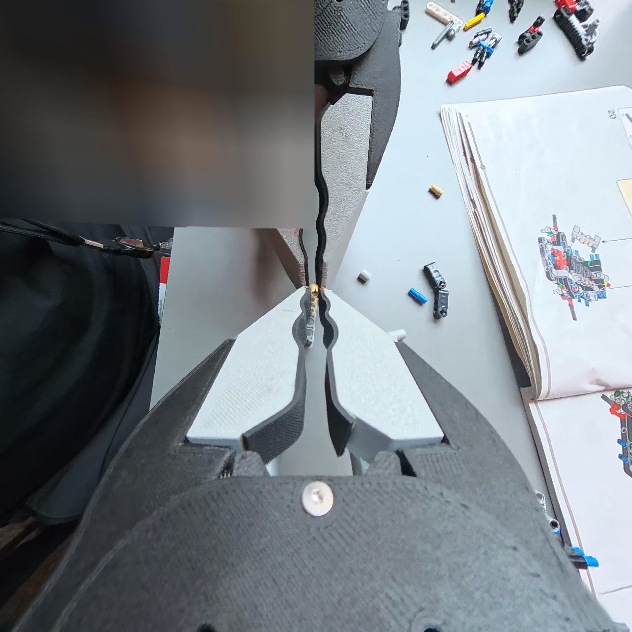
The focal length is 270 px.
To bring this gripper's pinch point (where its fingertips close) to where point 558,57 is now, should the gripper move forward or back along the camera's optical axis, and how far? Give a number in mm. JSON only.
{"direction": "forward", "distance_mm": 108}

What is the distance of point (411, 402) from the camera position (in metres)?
0.07

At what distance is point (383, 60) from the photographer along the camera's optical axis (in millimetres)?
122

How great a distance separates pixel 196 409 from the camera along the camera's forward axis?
71 millimetres

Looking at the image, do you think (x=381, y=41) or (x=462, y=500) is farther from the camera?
(x=381, y=41)

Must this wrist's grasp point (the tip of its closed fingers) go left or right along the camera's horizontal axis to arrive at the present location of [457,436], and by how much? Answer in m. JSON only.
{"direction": "right", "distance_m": 0.035}

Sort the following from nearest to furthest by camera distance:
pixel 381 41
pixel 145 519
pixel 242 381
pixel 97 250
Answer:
pixel 145 519 < pixel 242 381 < pixel 381 41 < pixel 97 250

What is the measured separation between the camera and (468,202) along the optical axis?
23.0 centimetres

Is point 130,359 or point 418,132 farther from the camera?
point 130,359

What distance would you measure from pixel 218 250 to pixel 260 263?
0.116ft

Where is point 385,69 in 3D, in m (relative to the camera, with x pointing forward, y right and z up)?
(0.123, 0.033, 0.114)

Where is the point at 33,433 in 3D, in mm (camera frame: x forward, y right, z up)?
(198, -210, -87)

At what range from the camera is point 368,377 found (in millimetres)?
81

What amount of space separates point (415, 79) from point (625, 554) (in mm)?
413

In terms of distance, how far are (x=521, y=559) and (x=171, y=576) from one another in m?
0.06

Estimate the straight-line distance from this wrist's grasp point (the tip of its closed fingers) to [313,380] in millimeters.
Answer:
78

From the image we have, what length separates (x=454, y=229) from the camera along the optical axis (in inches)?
8.91

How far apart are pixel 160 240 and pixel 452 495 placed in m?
0.38

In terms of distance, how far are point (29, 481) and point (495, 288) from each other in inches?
16.56

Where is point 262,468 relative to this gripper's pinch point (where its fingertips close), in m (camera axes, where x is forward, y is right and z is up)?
(-0.095, -0.011, -0.047)

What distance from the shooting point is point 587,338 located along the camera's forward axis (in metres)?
0.20

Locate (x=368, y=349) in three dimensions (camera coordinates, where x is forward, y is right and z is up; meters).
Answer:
(0.092, 0.018, -0.012)

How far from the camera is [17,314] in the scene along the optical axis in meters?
0.17

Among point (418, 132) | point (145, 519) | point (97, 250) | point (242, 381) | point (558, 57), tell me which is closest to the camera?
point (145, 519)

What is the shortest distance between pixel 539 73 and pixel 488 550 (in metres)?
0.39

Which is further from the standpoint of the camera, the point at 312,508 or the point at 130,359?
the point at 130,359

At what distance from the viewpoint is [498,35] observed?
25.1cm
